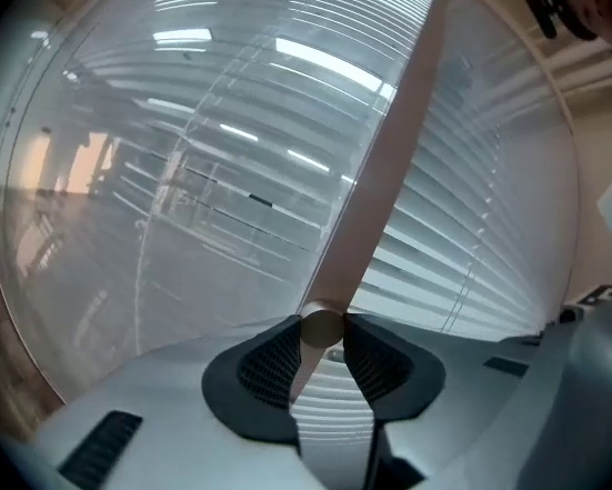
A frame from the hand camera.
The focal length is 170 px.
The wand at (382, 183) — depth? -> 4.1 in
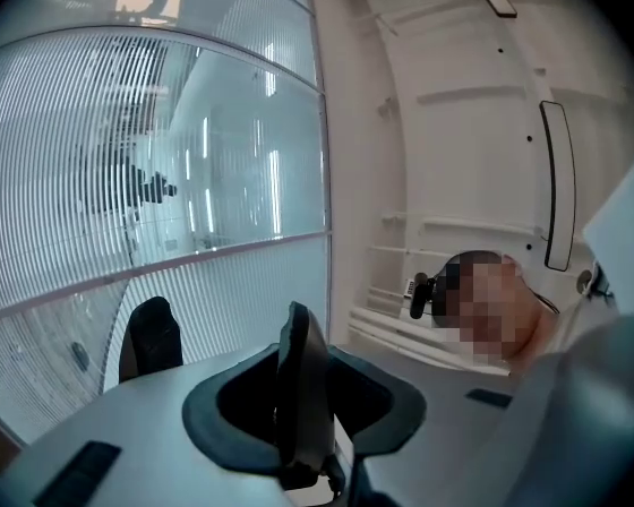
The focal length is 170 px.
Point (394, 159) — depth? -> 75.5 in
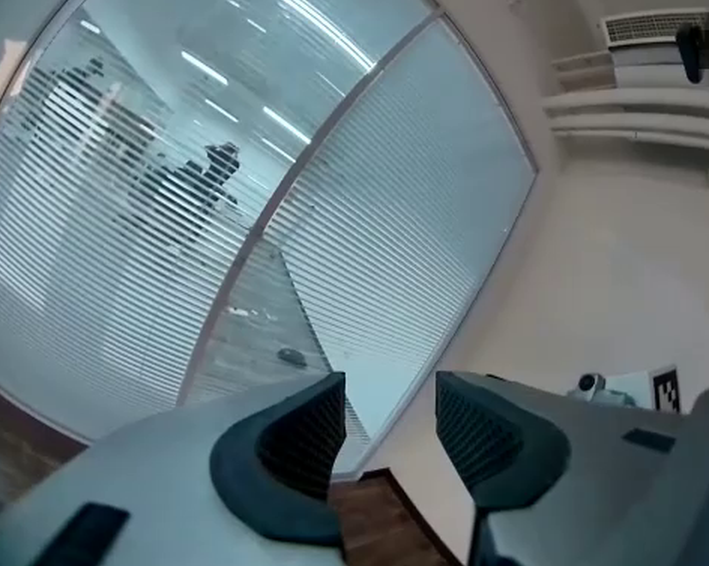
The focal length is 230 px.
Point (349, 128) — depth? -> 26.7 in
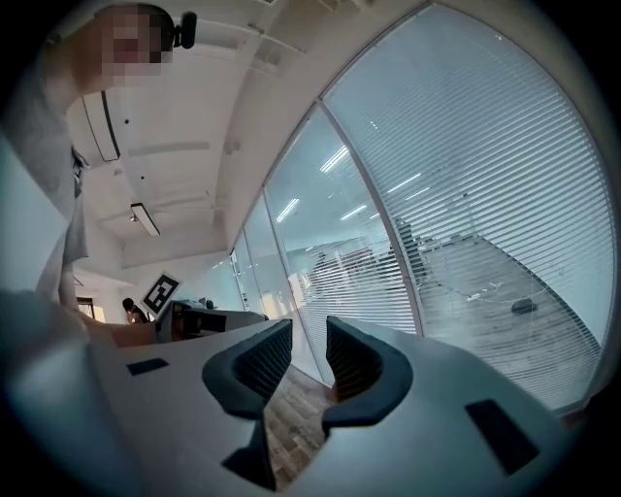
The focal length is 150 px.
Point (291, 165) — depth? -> 48.7 in
